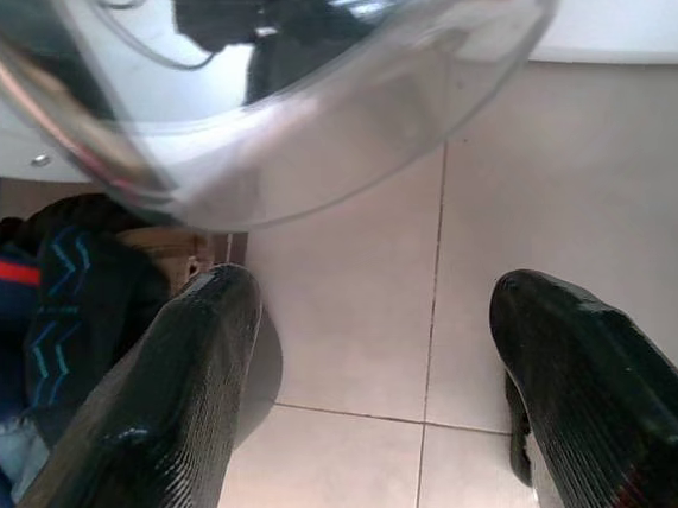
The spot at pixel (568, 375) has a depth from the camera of 0.073 metres.
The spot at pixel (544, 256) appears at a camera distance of 0.677 metres.
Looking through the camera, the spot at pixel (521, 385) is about 0.091 metres away.
